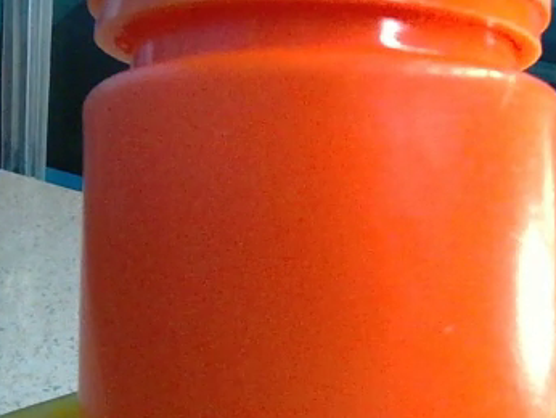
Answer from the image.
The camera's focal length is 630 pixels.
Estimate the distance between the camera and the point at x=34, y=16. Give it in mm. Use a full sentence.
From the viewpoint of this photo, the point at x=34, y=16 is 714 mm away.
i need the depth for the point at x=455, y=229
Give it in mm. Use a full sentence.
Measured from the camera, the point at x=455, y=229 is 51 mm away.
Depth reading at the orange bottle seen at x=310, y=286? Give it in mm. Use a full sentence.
The orange bottle seen at x=310, y=286 has a depth from the camera of 49 mm.
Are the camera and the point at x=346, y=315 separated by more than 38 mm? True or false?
True.
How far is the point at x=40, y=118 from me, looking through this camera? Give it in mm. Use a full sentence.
Along the camera's viewing axis, the point at x=40, y=118 is 768 mm out.
